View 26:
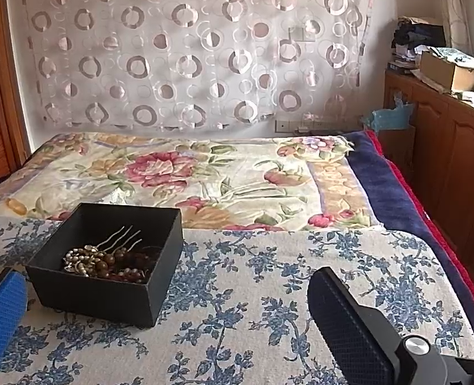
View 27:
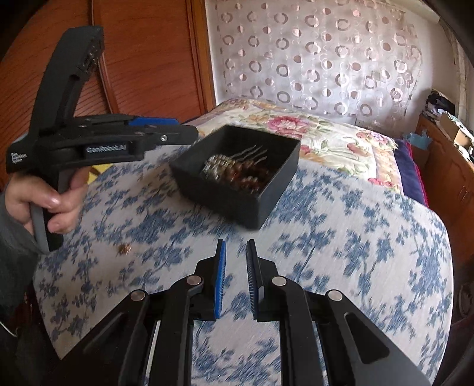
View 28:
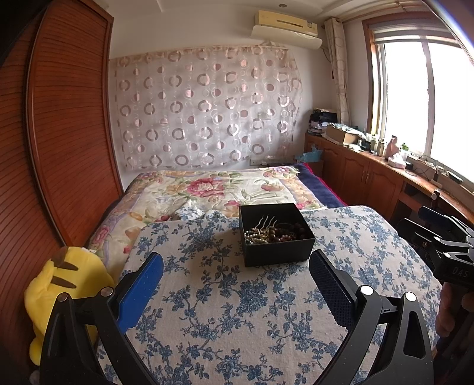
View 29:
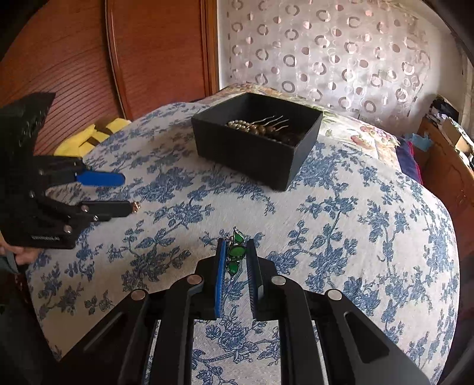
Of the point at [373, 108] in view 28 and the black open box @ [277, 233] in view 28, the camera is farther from the point at [373, 108] in view 28.
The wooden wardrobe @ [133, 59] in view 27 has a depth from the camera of 0.63 meters.
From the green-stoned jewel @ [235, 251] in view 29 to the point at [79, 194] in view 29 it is 0.25 meters.
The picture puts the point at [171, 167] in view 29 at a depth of 0.22 meters.
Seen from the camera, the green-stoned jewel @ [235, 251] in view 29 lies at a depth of 0.12 meters.
